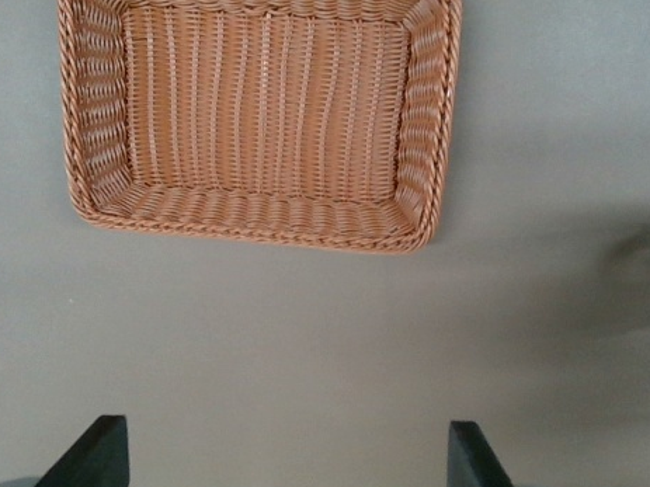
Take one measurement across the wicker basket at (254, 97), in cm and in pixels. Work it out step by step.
Physical span ≈ 34.5 cm
Opposite edges: (62, 83), (451, 114)
Span in pixels = √((451 - 62)² + (114 - 83)²) = 390 px
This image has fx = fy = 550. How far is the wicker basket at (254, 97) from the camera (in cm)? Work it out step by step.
Depth = focal length · physical span / span in pixels = 550 · 34.5 / 390 = 48.7 cm
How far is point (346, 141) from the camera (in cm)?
53.9
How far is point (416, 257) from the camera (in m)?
0.567
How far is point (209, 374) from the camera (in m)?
0.613
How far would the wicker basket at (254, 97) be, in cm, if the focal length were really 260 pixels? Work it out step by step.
Depth = focal length · physical span / span in pixels = 260 · 34.5 / 390 = 23.0 cm
